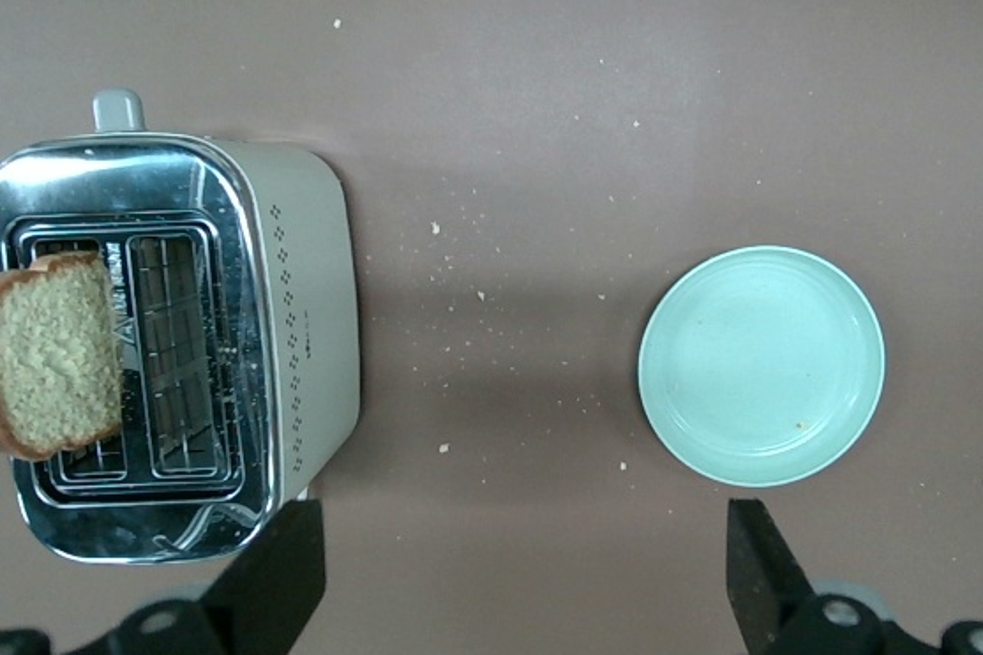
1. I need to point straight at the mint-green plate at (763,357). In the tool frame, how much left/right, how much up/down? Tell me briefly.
Move 16.8 centimetres to the right and 5.7 centimetres down.
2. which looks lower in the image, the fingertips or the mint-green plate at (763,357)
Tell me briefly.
The fingertips are lower in the image.
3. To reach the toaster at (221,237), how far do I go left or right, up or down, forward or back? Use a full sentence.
To land the fingertips on the toaster, translate the gripper 18.1 centimetres to the left, 5.3 centimetres up and 21.3 centimetres forward.
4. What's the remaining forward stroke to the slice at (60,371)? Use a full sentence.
The approach depth from the fingertips to the slice at (60,371) is about 19.9 centimetres.
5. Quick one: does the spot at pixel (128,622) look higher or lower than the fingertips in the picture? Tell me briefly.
The spot at pixel (128,622) is lower in the picture.
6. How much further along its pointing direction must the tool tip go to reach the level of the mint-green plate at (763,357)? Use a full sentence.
The approach depth from the fingertips to the mint-green plate is about 39.6 centimetres.
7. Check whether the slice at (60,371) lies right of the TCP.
nope
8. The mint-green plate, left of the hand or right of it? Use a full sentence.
Aligning the TCP with the mint-green plate requires a shift to the right.
